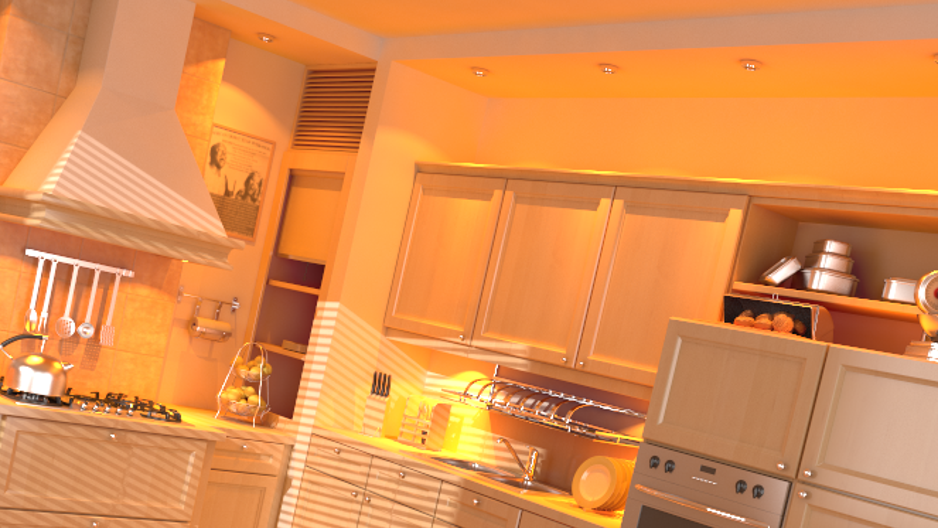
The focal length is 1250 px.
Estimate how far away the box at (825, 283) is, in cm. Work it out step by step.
Endpoints: (793, 278), (856, 287)
Real size ≈ 21.7 cm
Size in the image = sqrt((856 - 793)^2 + (287 - 278)^2) = 64 px
Depth = focal length * real size / size in the image = 1250 * 21.7 / 64 = 423.8 cm
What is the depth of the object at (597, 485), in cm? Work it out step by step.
Endpoints: (594, 456), (594, 509)
Real size ≈ 19.6 cm
Size in the image = 509 - 456 = 53 px
Depth = focal length * real size / size in the image = 1250 * 19.6 / 53 = 462.3 cm
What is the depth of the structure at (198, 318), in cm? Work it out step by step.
Endpoints: (179, 295), (239, 305)
Real size ≈ 28.7 cm
Size in the image = sqrt((239 - 179)^2 + (305 - 295)^2) = 61 px
Depth = focal length * real size / size in the image = 1250 * 28.7 / 61 = 588.1 cm
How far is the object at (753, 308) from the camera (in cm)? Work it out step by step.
Endpoints: (719, 304), (832, 325)
Real size ≈ 37.7 cm
Size in the image = sqrt((832 - 719)^2 + (325 - 304)^2) = 115 px
Depth = focal length * real size / size in the image = 1250 * 37.7 / 115 = 409.8 cm
